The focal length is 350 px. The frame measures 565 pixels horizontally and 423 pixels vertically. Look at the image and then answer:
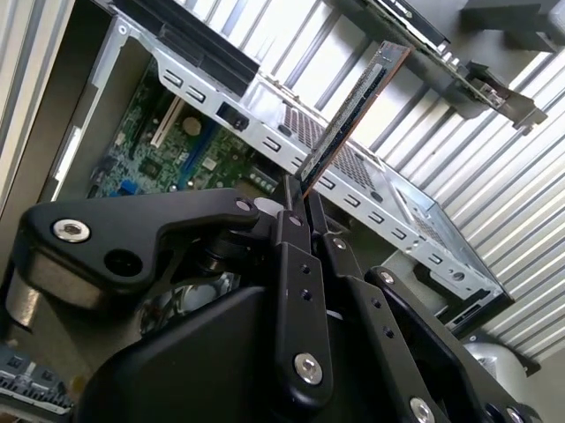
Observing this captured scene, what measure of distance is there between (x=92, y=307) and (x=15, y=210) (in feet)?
0.818

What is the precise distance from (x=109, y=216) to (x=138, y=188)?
36.4 centimetres

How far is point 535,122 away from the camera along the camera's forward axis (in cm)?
25.0

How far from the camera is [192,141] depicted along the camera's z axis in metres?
0.383

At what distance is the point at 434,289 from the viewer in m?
0.274

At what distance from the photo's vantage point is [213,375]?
6.1 centimetres

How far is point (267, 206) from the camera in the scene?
0.414ft

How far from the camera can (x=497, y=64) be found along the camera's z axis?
13.39 inches

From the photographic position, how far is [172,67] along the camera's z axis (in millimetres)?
198

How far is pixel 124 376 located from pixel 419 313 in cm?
8.3

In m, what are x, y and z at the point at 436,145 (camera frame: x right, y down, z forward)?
(0.173, -0.073, 0.389)

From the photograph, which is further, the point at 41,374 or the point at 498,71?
the point at 41,374

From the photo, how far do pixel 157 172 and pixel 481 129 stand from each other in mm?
364

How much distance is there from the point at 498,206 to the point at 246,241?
0.418 meters

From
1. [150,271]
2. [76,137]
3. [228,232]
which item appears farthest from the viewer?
[76,137]

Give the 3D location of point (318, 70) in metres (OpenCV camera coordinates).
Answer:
(0.037, -0.143, 0.353)

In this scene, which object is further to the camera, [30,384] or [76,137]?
[30,384]

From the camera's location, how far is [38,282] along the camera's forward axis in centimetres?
6.4

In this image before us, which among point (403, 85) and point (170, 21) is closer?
point (170, 21)

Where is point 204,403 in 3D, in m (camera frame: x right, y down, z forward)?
(-0.012, 0.031, 0.056)

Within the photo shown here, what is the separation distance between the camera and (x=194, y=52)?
0.700 feet

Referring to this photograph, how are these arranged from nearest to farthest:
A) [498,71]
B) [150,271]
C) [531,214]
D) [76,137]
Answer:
[150,271] < [76,137] < [498,71] < [531,214]

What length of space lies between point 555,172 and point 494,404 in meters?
0.425
